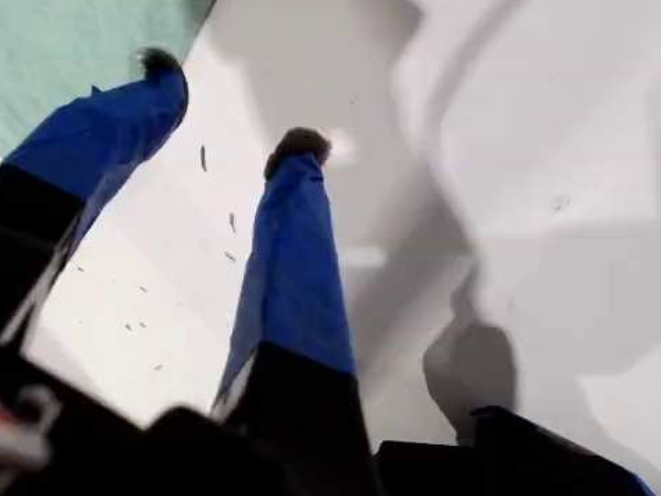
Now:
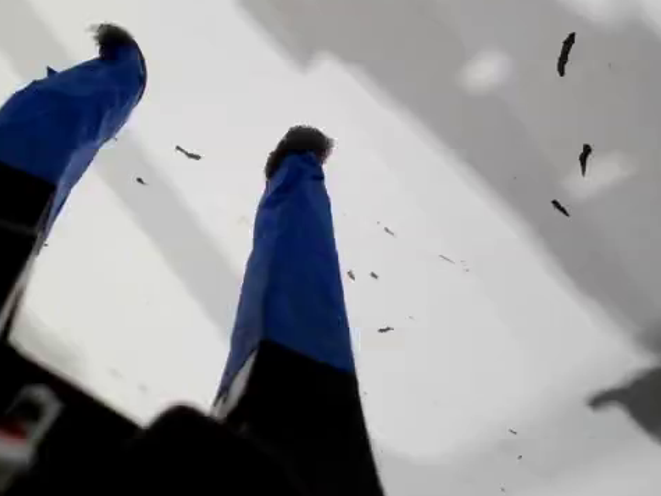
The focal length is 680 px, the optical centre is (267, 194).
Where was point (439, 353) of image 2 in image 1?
[183, 363]
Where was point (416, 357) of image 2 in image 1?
[171, 371]
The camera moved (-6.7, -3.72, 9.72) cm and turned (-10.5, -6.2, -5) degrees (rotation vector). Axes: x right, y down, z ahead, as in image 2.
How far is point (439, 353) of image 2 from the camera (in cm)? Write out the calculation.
In image 1: (183, 363)
Lens distortion: small
With the camera's turn undone = (183, 363) rotated by (10.5, 6.2, 5) degrees = (250, 230)
Shift in x = 250 - 439 = -189 px
Pixels from centre = 250 - 267 = -17 px
Depth = (focal length * move right - pixels from centre * move ahead) / shift = (680 * (-6.7) - (-17) * 9.72) / (-189) = (-4556 - (-165.24)) / (-189) = -4390.76 / (-189) = 23.2 cm
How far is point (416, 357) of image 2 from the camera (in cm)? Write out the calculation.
In image 1: (171, 371)
Lens distortion: small
With the camera's turn undone = (171, 371) rotated by (10.5, 6.2, 5) degrees = (238, 236)
Shift in x = 238 - 416 = -178 px
Pixels from centre = 238 - 267 = -29 px
Depth = (focal length * move right - pixels from centre * move ahead) / shift = (680 * (-6.7) - (-29) * 9.72) / (-178) = (-4556 - (-281.88)) / (-178) = -4274.12 / (-178) = 24.0 cm
